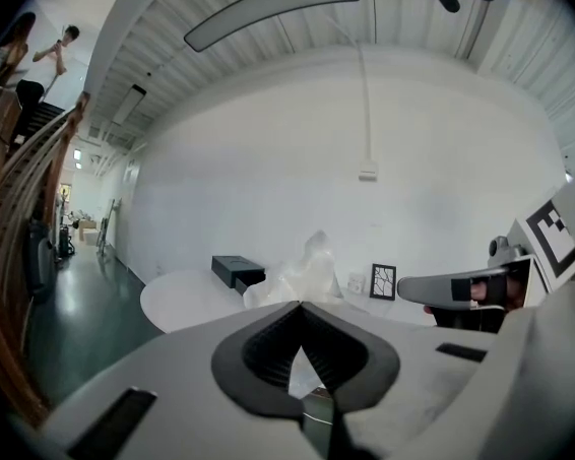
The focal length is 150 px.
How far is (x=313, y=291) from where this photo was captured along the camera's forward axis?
120 millimetres

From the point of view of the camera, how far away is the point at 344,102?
73.5 centimetres

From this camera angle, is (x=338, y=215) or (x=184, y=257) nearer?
(x=338, y=215)

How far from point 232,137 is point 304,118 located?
0.56 meters

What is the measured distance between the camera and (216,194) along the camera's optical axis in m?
1.02

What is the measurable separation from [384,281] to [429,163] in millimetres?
640

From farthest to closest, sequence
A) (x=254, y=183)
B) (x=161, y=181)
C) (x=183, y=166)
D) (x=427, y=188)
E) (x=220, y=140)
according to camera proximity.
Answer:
(x=161, y=181)
(x=183, y=166)
(x=220, y=140)
(x=254, y=183)
(x=427, y=188)

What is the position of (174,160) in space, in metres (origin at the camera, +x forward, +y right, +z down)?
(1.318, -1.170, -0.696)

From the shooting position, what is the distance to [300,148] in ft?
2.69

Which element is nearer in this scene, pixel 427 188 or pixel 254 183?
pixel 427 188

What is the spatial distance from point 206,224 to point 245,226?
34.8cm

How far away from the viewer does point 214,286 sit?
1.763 ft

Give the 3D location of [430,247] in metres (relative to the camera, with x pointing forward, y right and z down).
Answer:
(0.545, 0.663, 0.085)

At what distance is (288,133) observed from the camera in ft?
2.81

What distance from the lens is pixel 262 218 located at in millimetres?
871

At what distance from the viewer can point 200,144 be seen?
1.17 metres

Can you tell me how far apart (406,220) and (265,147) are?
90.4 centimetres

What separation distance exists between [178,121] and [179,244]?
59.71 inches

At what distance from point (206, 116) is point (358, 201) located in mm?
1572

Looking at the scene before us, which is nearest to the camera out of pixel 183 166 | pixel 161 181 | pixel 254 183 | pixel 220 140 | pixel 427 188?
pixel 427 188

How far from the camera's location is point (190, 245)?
109.5 cm

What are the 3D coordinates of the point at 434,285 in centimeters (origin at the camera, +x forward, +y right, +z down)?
(9.5, 12.6, 5.0)

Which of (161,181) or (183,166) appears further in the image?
(161,181)
